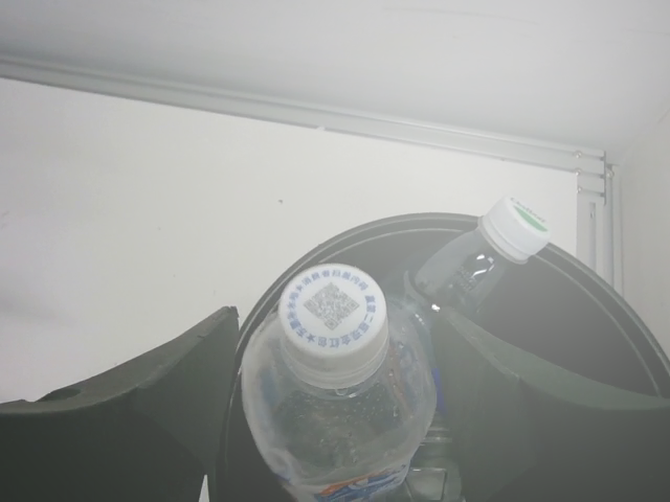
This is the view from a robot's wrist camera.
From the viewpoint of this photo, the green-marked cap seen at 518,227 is 196 mm away.
